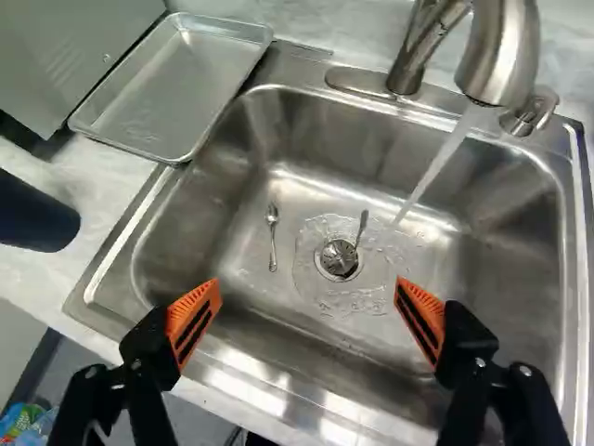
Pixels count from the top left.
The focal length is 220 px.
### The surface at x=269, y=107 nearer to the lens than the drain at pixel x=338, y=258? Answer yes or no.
Yes.

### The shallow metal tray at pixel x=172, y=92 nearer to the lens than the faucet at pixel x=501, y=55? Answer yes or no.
No.

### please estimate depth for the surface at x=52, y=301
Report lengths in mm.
285

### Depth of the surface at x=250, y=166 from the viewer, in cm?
48.9

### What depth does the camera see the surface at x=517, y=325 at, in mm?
305

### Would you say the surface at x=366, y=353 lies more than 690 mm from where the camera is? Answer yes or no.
No.

